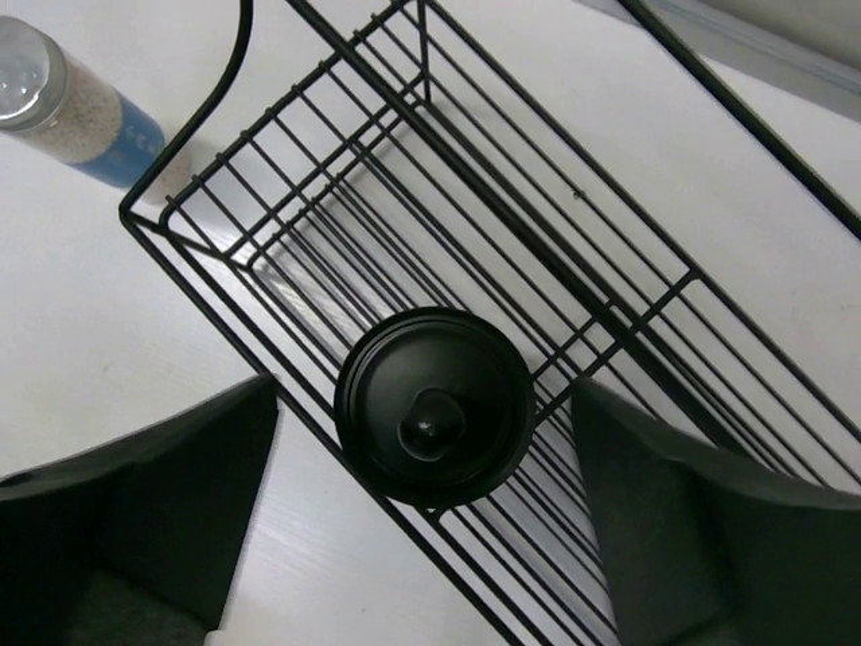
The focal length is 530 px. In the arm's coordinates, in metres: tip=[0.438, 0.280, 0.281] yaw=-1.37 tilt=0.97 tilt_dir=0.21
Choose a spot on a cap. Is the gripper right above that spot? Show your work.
Cap: at (433, 408)
Going straight down, the gripper lands at: (421, 387)
Error right in the picture ≈ 0.005 m
Error up in the picture ≈ -0.005 m
Picture right, in the arm's axes = (cos(yaw), sin(yaw)) = (cos(-1.37), sin(-1.37)) = (0.199, -0.980)
Picture up, in the arm's axes = (-sin(yaw), cos(yaw)) = (0.980, 0.199)
Move = error right × picture right + error up × picture up = 0.005 × (0.199, -0.980) + (-0.005) × (0.980, 0.199) = (-0.004, -0.006) m
Goal = tip + move = (0.438, 0.280) + (-0.004, -0.006) = (0.434, 0.274) m
Length of the move = √((-0.004)² + (-0.006)²) = 0.007 m
Lined up (within 0.02 m)? 0.007 < 0.02, so yes
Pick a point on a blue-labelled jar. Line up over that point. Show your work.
Blue-labelled jar: at (67, 101)
Going straight down, the gripper lands at: (421, 387)
Error right in the picture ≈ -0.208 m
Error up in the picture ≈ 0.153 m
Picture right, in the arm's axes = (cos(yaw), sin(yaw)) = (cos(-1.37), sin(-1.37)) = (0.199, -0.980)
Picture up, in the arm's axes = (-sin(yaw), cos(yaw)) = (0.980, 0.199)
Move = error right × picture right + error up × picture up = -0.208 × (0.199, -0.980) + 0.153 × (0.980, 0.199) = (0.109, 0.234) m
Goal = tip + move = (0.438, 0.280) + (0.109, 0.234) = (0.547, 0.514) m
Length of the move = √(0.109² + 0.234²) = 0.258 m
Lined up to begin with (within 0.02 m)? 0.258 ≥ 0.02, so no
